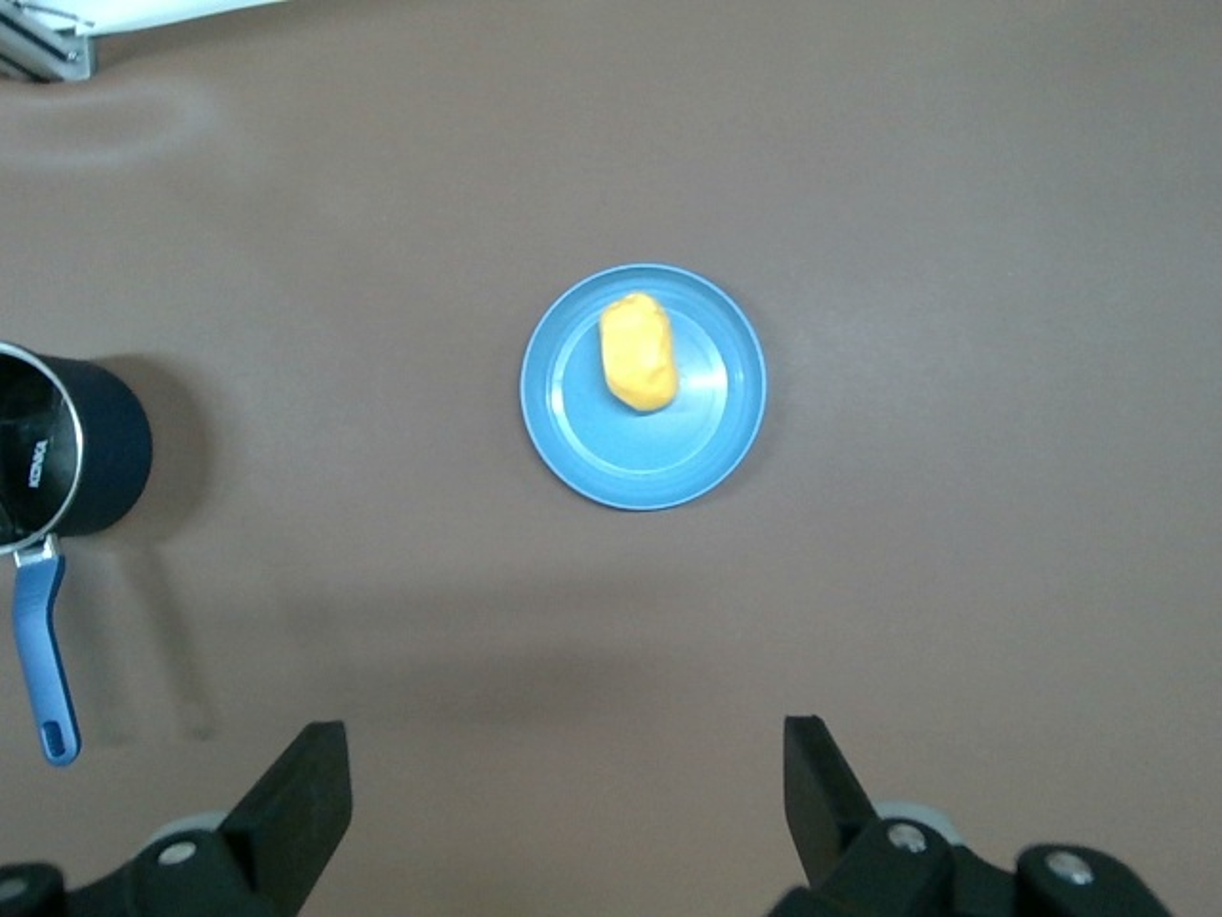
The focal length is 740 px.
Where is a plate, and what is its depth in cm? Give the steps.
Pixel: (631, 459)
Endpoints: (556, 474), (730, 300)
Span in the image = √((730 − 556)² + (474 − 300)²) = 246 px
Actual span ≈ 19.8 cm
Depth = focal length × actual span / span in the image = 740 × 19.8 / 246 = 59.6 cm
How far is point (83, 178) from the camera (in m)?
0.66
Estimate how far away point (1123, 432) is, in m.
0.58
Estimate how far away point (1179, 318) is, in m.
0.57
